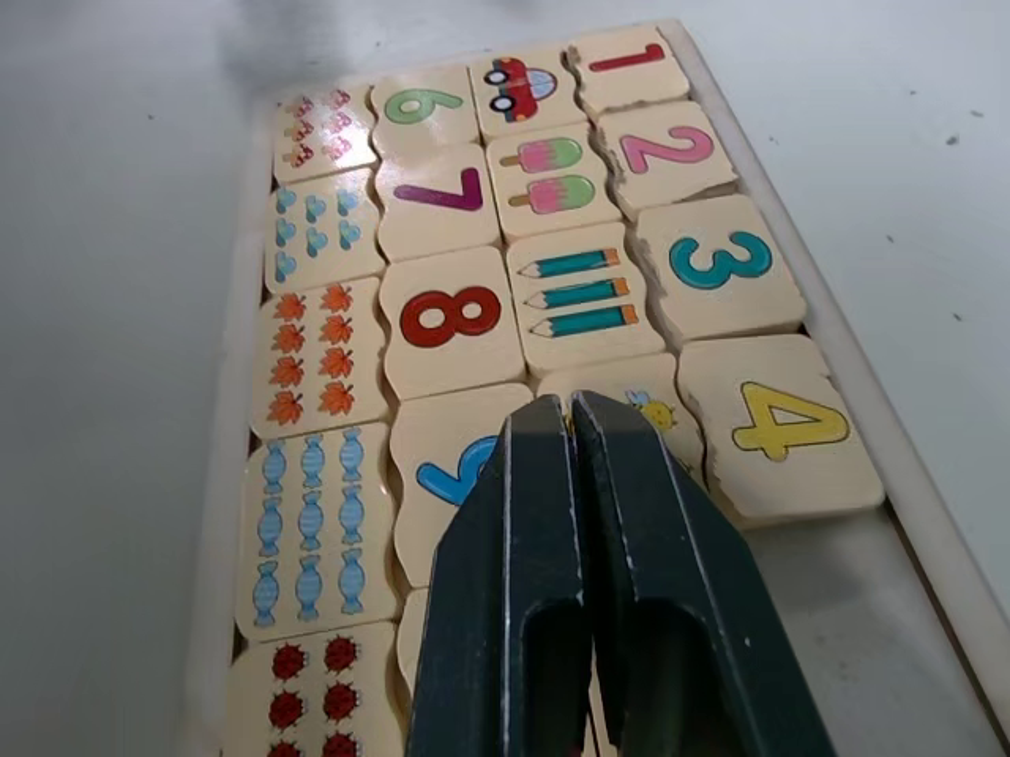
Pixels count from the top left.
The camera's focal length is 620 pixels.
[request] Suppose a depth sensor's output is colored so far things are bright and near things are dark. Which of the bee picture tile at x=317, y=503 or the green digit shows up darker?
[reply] the bee picture tile
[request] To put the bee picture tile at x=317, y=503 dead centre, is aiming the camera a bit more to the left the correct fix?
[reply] yes
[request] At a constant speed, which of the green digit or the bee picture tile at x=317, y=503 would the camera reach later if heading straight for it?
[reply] the green digit
